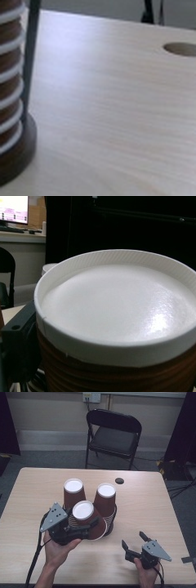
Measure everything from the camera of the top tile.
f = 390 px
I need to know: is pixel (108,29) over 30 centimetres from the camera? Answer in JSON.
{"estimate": true}
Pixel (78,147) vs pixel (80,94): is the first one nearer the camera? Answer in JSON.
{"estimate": true}
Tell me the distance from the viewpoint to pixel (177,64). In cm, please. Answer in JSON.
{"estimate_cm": 40.3}
